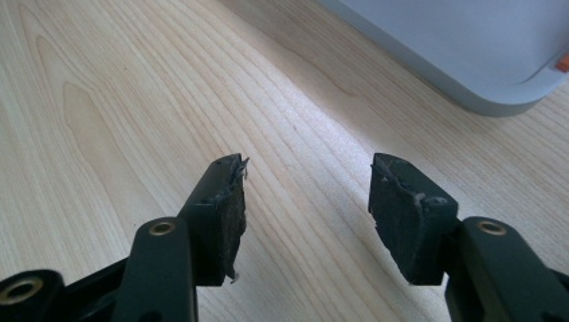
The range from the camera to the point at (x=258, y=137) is 6 inches.
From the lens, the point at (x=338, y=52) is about 6 inches away.
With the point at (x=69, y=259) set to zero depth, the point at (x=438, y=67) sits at -1 inch.
